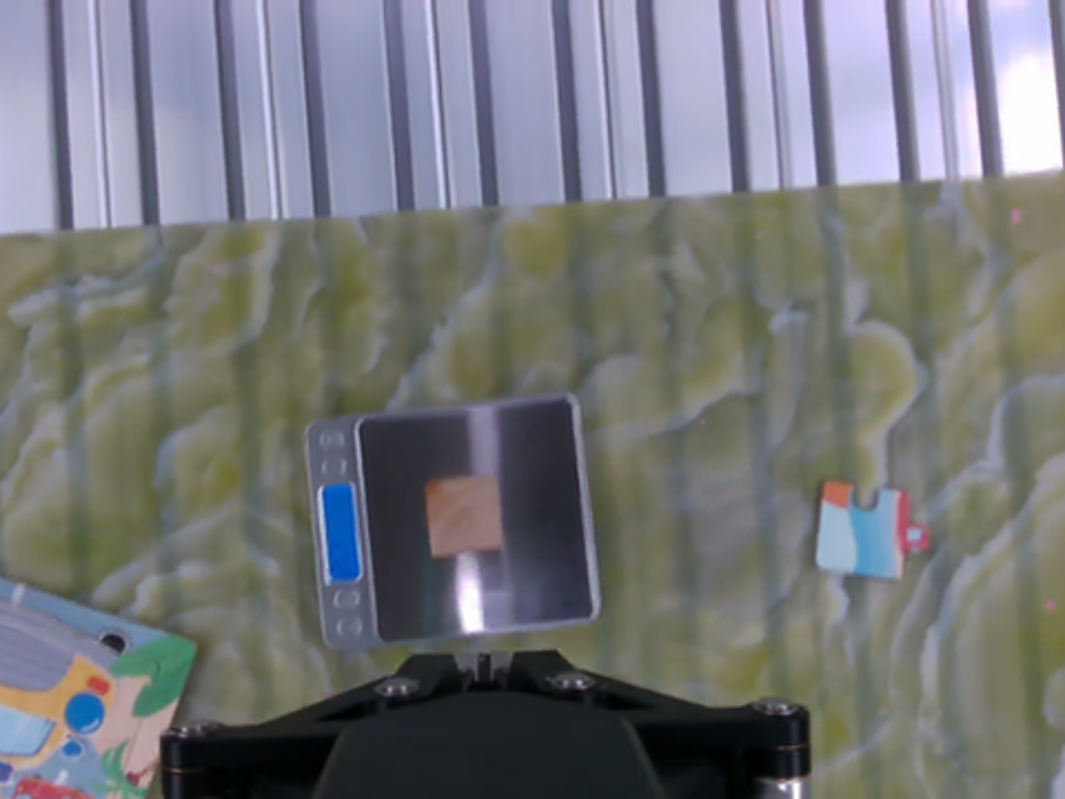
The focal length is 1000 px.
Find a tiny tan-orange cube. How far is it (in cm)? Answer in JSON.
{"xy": [462, 498], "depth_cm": 43.1}
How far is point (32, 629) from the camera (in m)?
0.464
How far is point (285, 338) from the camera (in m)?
0.476
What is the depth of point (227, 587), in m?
0.472
